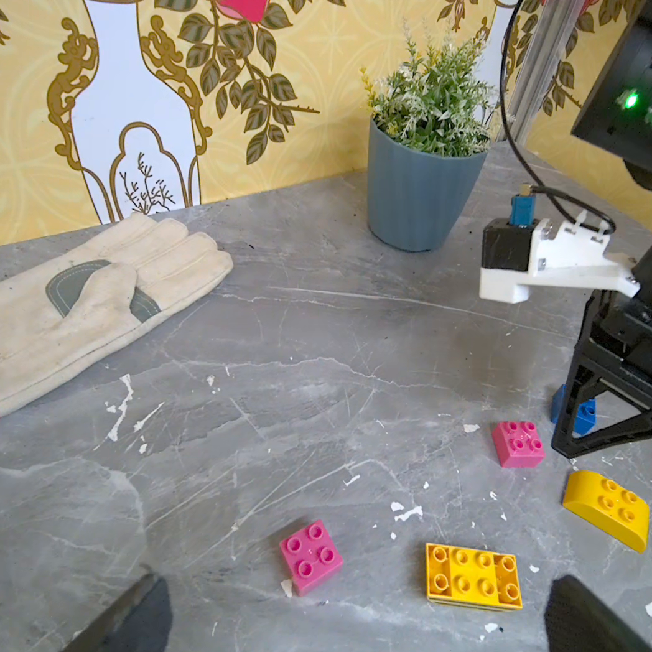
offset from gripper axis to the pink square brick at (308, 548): left by 2.8 cm and down by 13.7 cm
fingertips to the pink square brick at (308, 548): 19.0 cm
